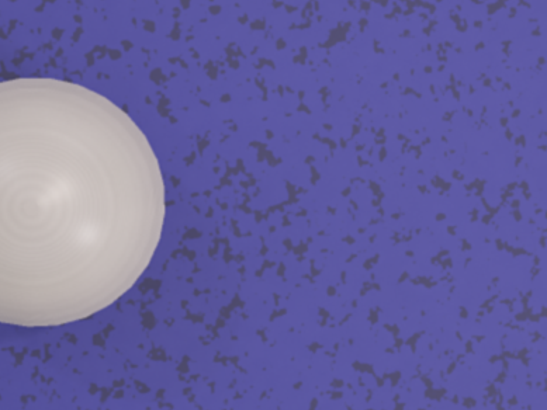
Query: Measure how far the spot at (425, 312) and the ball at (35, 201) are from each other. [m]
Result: Just about 0.145 meters.
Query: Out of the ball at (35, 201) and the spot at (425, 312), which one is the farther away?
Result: The more distant is the spot at (425, 312).
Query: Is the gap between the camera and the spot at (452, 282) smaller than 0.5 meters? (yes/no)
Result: yes
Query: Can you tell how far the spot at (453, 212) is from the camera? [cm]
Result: 30.7 centimeters from the camera.
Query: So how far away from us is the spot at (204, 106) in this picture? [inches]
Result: The spot at (204, 106) sits about 11.4 inches away.
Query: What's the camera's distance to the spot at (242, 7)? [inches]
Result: Depth: 11.4 inches.
